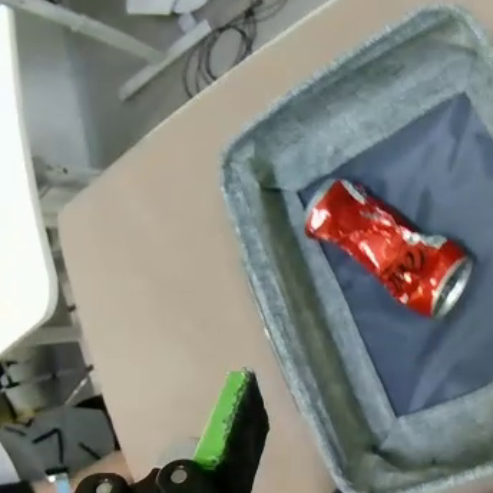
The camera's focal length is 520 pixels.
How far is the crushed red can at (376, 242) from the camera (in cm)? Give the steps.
Real size: about 12.7 cm
Endpoints: (309, 201), (461, 293)
Size in pixels = sqrt((461 - 309)^2 + (293 - 201)^2) = 178 px
Depth = focal length * real size / size in pixels = 520 * 12.7 / 178 = 37.1 cm
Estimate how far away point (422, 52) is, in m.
0.366
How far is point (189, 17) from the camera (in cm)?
167.0
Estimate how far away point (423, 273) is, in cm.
34.2
